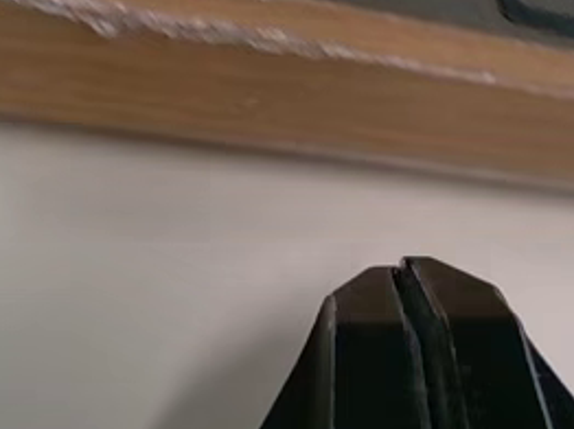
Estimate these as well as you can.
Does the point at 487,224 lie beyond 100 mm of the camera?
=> yes
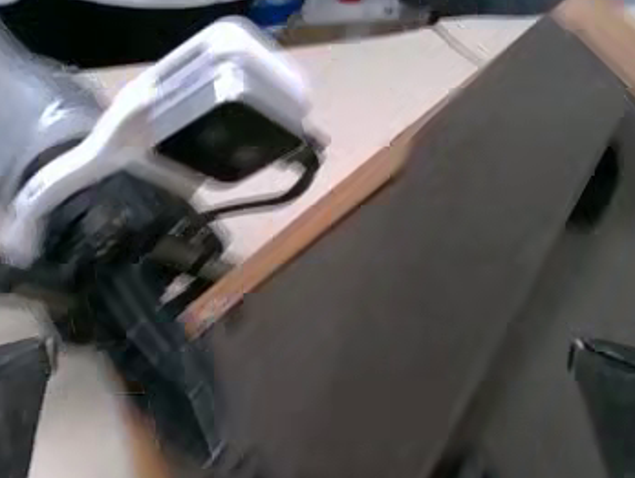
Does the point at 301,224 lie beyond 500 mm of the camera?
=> no
